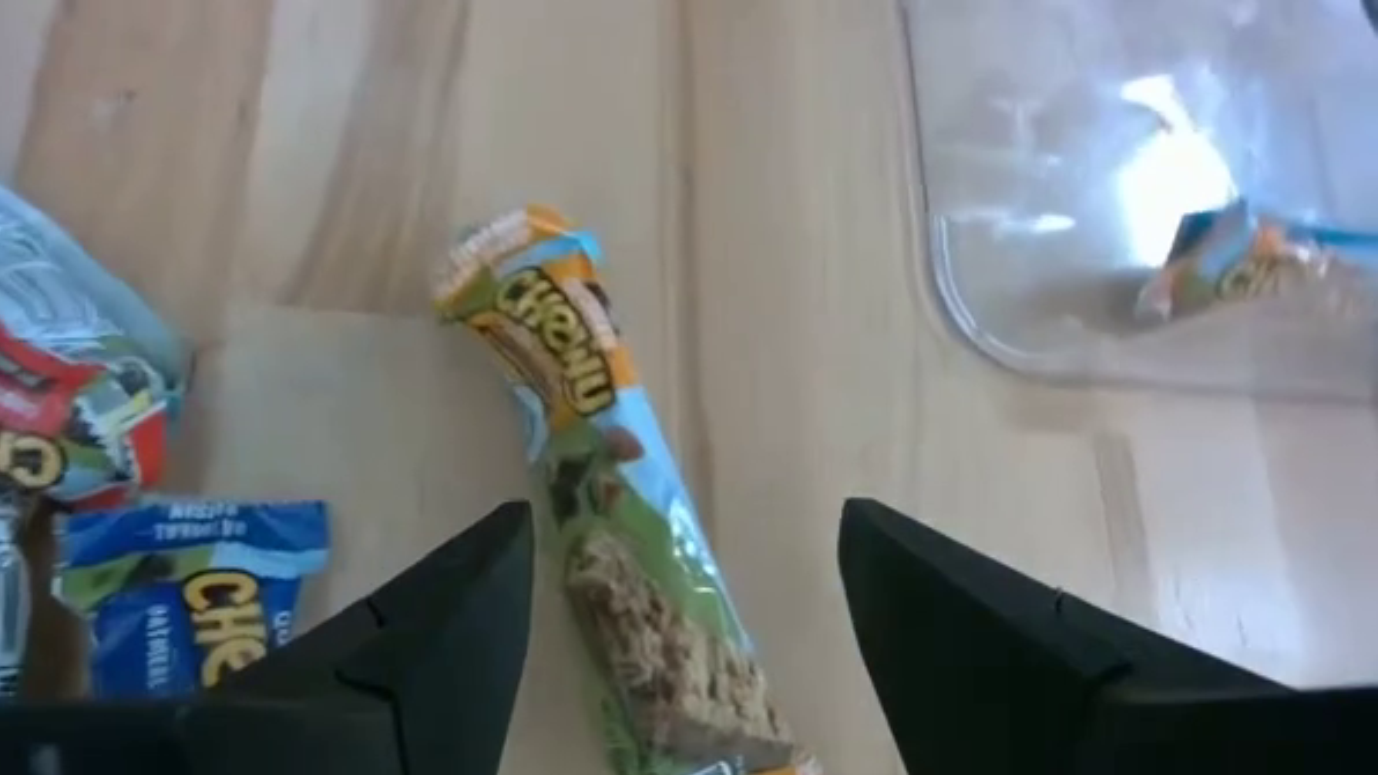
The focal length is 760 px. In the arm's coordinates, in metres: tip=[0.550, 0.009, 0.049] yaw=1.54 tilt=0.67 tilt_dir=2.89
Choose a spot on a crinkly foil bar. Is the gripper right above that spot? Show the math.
Crinkly foil bar: at (620, 521)
Going straight down, the gripper lands at: (662, 561)
Offset right in the picture: about -0.008 m
Offset up in the picture: about 0.007 m
Picture right, in the arm's axes = (cos(yaw), sin(yaw)) = (cos(1.54), sin(1.54)) = (0.031, 1.000)
Picture up, in the arm's axes = (-sin(yaw), cos(yaw)) = (-1.000, 0.031)
Move = offset right * picture right + offset up * picture up = -0.008 * (0.031, 1.000) + 0.007 * (-1.000, 0.031) = (-0.007, -0.008) m
New position = tip + move = (0.550, 0.009) + (-0.007, -0.008) = (0.543, 0.001) m
Distance to move = sqrt((-0.007)^2 + (-0.008)^2) = 0.011 m
Lined up (within 0.02 m)? 0.011 < 0.02, so yes
